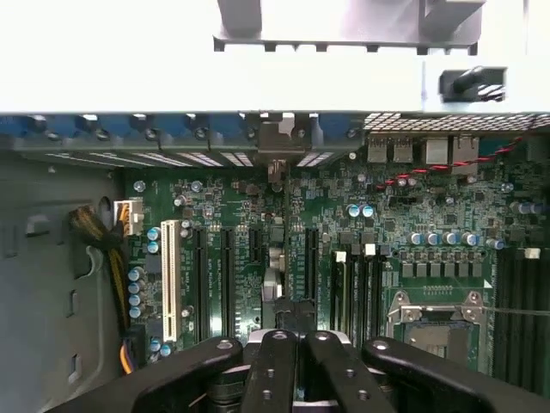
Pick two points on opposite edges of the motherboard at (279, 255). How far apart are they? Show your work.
Actual span: about 27.9 cm
Opposite edges: (129, 248), (501, 267)
Span in the image = sqrt((501 - 129)^2 + (267 - 248)^2) = 372 px
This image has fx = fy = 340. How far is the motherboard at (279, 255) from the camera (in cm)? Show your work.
Distance = focal length * actual span / span in the image = 340 * 27.9 / 372 = 25.5 cm
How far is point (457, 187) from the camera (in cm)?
25.0
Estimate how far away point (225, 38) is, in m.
0.257
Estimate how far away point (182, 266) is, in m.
0.250
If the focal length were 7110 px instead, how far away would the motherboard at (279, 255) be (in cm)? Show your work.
Distance = focal length * actual span / span in the image = 7110 * 27.9 / 372 = 533.2 cm
